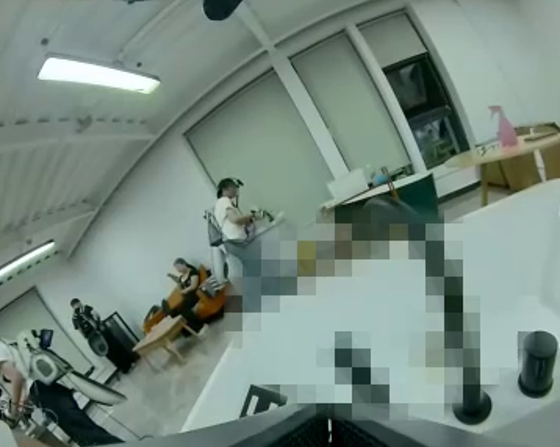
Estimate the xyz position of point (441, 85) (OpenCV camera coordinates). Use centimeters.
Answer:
(189.9, -189.7, 252.3)

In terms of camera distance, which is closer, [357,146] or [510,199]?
[510,199]

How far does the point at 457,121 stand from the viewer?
2.55 metres

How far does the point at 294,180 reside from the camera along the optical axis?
318.9cm

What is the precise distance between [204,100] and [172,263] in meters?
2.45

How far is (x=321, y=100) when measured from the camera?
9.600 ft

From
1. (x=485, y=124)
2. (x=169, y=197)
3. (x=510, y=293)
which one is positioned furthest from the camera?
(x=169, y=197)

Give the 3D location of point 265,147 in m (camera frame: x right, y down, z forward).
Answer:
(-0.206, -0.987, 3.205)

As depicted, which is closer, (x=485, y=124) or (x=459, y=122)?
(x=485, y=124)

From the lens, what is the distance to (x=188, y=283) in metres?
3.41

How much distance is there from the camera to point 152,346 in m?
2.49

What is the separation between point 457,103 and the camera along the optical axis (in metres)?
2.41

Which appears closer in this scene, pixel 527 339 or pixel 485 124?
pixel 527 339

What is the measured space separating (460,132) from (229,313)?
3.93 m

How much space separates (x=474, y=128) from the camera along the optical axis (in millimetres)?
2311

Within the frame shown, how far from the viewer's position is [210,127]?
10.949 ft

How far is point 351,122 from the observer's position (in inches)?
113.54

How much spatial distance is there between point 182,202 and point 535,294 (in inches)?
154.76

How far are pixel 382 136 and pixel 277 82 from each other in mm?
1466

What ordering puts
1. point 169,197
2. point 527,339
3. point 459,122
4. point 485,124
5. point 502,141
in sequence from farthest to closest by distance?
point 169,197 > point 459,122 > point 485,124 > point 502,141 > point 527,339

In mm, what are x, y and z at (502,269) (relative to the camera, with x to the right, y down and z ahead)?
(818, 124, 632)

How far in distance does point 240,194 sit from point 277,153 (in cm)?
75.0

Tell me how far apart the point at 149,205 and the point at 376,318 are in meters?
3.88
